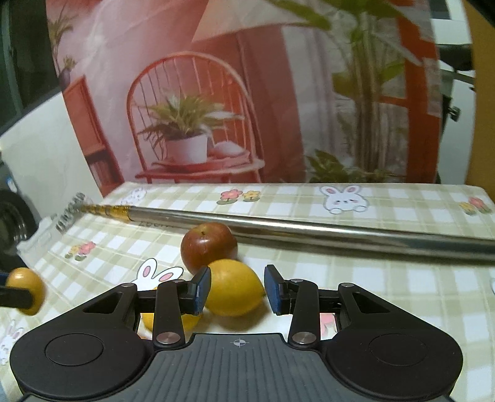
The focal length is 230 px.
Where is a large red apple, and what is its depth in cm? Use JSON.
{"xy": [210, 242], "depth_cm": 24.1}
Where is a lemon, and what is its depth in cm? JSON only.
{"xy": [238, 291], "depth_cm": 19.5}
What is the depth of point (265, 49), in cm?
43.0
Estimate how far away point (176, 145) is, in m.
0.66
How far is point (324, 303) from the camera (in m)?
0.09
